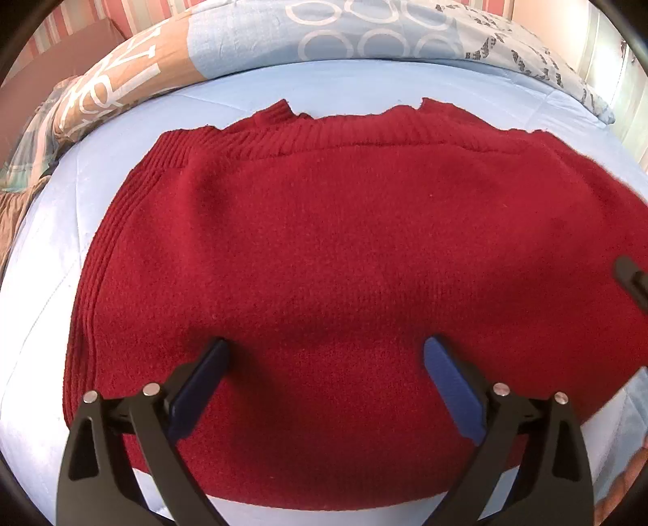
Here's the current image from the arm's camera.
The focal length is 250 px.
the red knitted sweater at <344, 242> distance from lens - 11.3 centimetres
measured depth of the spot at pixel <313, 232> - 11.6 centimetres
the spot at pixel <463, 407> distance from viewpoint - 6.5 centimetres
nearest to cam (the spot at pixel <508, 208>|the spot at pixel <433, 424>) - the spot at pixel <433, 424>
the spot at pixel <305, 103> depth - 23.4 centimetres
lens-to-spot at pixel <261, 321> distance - 10.2 centimetres
